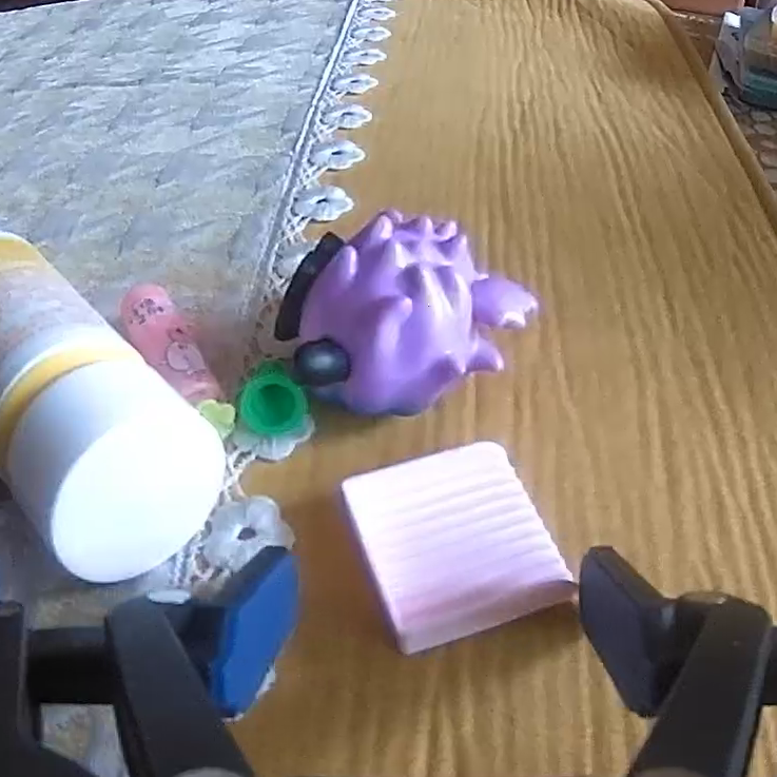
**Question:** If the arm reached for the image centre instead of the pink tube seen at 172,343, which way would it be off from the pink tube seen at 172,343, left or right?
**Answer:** Right

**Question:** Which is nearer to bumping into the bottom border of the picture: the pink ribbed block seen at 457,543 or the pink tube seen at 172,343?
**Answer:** The pink ribbed block

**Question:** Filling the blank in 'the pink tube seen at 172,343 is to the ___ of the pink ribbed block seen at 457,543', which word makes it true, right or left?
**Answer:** Left

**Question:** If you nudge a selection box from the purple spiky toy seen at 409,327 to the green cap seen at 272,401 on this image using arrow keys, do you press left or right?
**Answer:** Left

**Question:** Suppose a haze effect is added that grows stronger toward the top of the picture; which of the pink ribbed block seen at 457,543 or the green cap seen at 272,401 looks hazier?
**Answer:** The green cap

